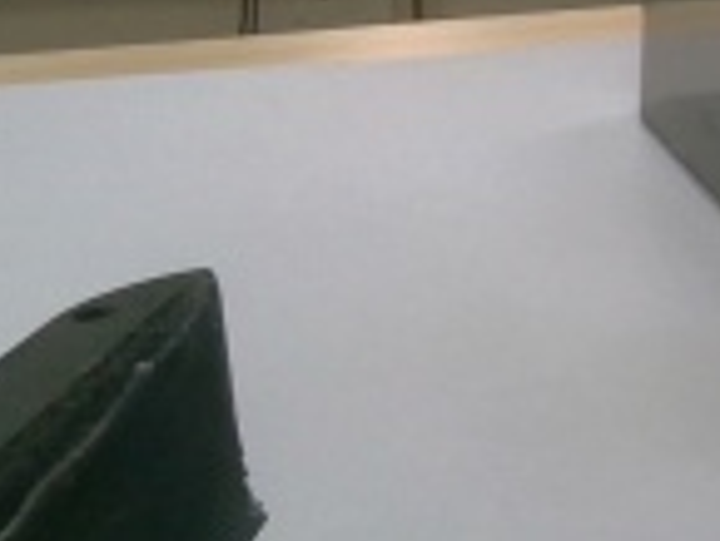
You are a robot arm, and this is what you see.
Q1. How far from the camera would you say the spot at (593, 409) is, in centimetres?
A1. roughly 23.1 cm

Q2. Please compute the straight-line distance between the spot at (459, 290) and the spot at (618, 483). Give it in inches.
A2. roughly 3.1 in

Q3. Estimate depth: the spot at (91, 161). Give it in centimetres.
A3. roughly 35.3 cm

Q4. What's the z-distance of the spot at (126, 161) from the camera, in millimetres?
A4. roughly 351 mm

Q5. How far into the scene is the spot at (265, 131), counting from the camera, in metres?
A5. roughly 0.362 m

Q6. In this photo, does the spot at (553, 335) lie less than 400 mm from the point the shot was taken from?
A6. yes

